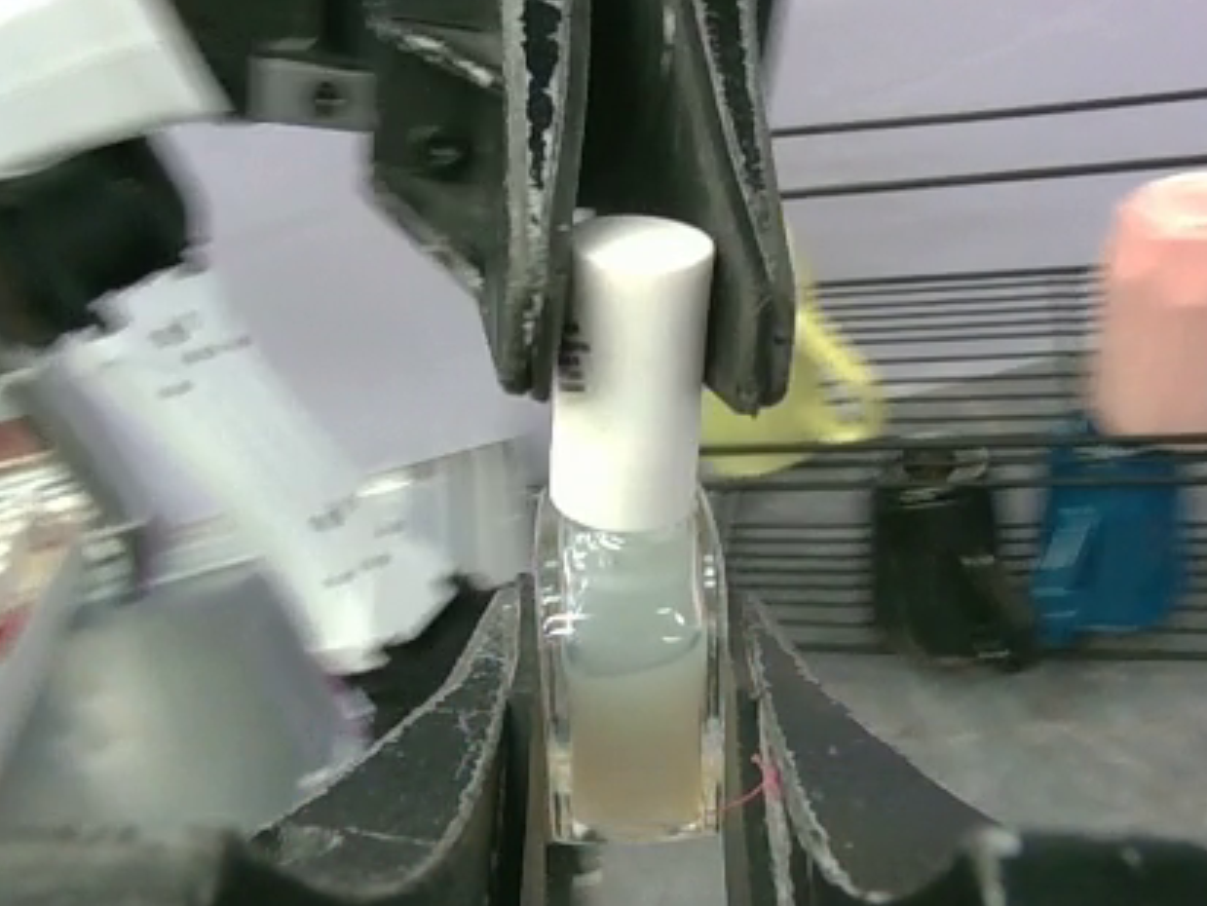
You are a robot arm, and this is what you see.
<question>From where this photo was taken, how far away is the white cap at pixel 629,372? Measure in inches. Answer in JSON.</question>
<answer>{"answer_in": 4.5}</answer>
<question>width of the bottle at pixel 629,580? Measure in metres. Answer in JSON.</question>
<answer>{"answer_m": 0.019}</answer>
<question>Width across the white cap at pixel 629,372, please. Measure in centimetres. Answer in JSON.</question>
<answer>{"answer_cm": 1.4}</answer>
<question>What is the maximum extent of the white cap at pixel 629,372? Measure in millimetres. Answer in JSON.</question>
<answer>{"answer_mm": 33}</answer>
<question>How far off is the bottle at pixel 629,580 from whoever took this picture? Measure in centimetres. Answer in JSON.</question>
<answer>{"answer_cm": 12.0}</answer>
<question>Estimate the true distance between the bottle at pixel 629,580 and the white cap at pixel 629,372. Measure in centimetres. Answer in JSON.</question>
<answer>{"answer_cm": 2.2}</answer>
